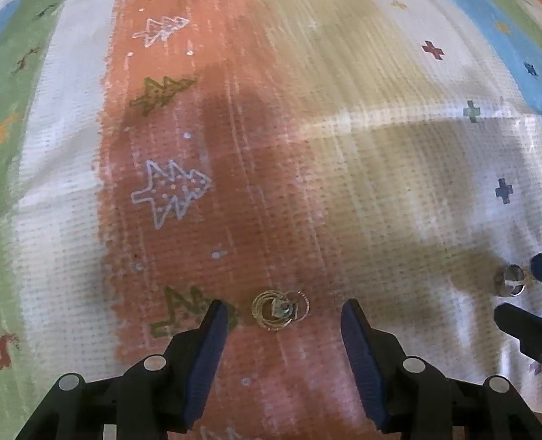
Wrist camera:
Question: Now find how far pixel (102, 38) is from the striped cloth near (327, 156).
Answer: 19.8 centimeters

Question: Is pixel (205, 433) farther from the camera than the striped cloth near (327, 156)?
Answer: no

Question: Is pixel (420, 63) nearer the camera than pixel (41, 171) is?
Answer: no

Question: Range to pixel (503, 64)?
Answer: 17.9 centimeters

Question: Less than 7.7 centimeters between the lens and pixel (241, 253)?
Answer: no

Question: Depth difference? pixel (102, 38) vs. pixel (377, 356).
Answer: 9.8 centimeters

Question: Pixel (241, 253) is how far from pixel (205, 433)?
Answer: 9.0 centimeters

